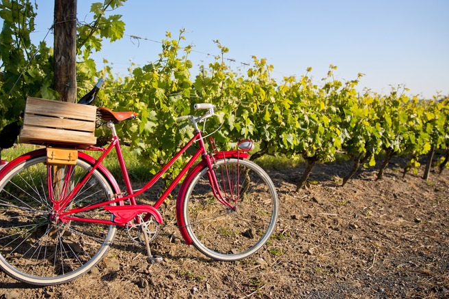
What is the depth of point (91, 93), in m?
2.50
